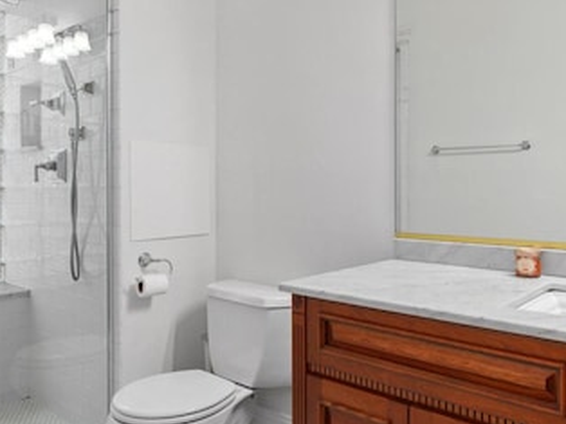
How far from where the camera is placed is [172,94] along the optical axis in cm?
246

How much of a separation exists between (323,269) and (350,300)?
0.91 meters

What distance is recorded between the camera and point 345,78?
211 centimetres

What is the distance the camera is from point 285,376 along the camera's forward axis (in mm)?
2115

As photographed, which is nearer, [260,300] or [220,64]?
[260,300]

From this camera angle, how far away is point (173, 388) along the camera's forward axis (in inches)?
80.2

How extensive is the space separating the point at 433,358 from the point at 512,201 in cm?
72

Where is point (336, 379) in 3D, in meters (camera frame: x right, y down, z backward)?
(0.14, 0.42, -1.40)

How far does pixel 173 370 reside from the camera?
2518mm

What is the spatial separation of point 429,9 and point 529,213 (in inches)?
30.3

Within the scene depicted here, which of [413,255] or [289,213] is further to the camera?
[289,213]

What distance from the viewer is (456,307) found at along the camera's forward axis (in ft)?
3.88

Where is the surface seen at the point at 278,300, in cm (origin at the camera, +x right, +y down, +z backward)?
(-1, 33, -208)

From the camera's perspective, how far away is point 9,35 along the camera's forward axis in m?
2.27

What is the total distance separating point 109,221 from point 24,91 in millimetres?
625

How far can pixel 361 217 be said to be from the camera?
6.84ft

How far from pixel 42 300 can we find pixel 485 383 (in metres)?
1.87

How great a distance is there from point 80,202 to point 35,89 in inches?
19.3

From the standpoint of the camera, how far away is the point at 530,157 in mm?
1632

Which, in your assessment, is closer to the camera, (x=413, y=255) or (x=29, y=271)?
(x=413, y=255)

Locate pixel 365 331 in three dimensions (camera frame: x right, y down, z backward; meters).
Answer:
(0.20, 0.29, -1.33)
